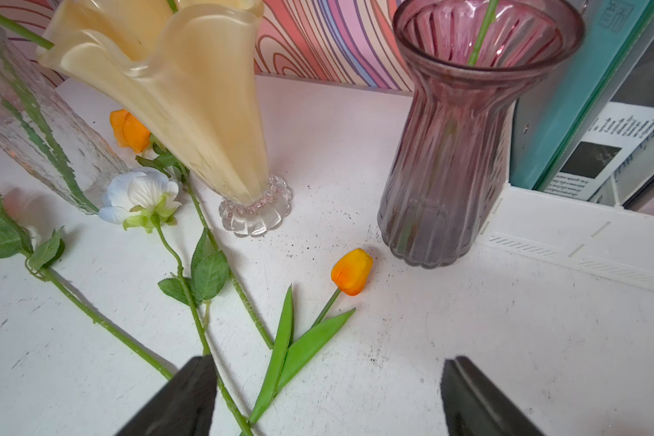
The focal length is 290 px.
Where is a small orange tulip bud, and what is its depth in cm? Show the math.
Location: (350, 273)
Opposite edges: (339, 288), (368, 254)
Apparent span = sqrt((368 - 339)^2 + (288 - 254)^2) = 45 px
True span: about 4.3 cm
Depth = focal length * true span / apparent span = 290 * 4.3 / 45 = 27.7 cm
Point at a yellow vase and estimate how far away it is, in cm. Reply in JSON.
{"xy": [169, 62], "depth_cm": 17.2}
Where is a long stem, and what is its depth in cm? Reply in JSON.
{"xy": [91, 313], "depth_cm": 31.8}
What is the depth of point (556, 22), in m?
0.17
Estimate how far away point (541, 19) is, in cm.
17.4
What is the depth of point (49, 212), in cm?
41.4
